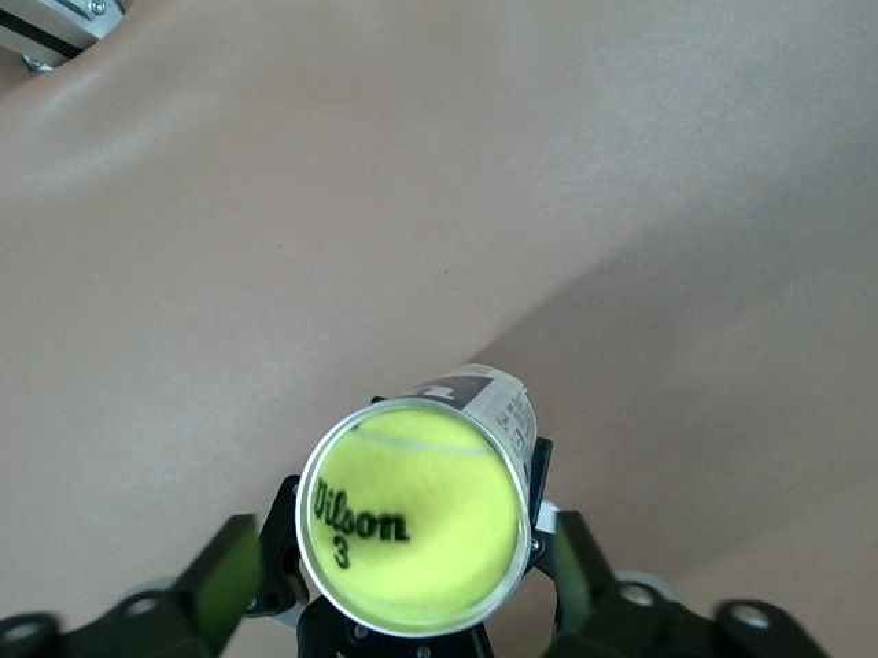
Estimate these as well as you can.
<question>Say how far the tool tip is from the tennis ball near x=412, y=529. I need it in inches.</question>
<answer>Around 0.2 in, I'd say.</answer>
